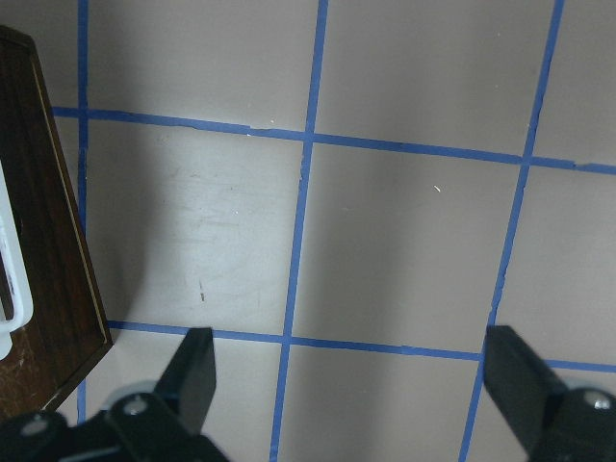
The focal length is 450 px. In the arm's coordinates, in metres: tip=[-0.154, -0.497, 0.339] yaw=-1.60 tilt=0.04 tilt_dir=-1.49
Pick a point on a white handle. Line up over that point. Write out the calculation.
White handle: pixel (10, 241)
Where the gripper would land: (321, 202)
Gap right in the image ≈ -0.228 m
Gap up in the image ≈ 0.001 m
Image right, in the arm's axes = (cos(yaw), sin(yaw)) = (cos(-1.60), sin(-1.60)) = (-0.029, -1.000)
Image up, in the arm's axes = (-sin(yaw), cos(yaw)) = (1.000, -0.029)
Move = gap right × image right + gap up × image up = -0.228 × (-0.029, -1.000) + 0.001 × (1.000, -0.029) = (0.008, 0.228) m
Target = tip + move = (-0.154, -0.497) + (0.008, 0.228) = (-0.146, -0.269) m
Length of the move = √(0.008² + 0.228²) = 0.228 m
Lined up already (within 0.02 m)? 0.228 ≥ 0.02, so no
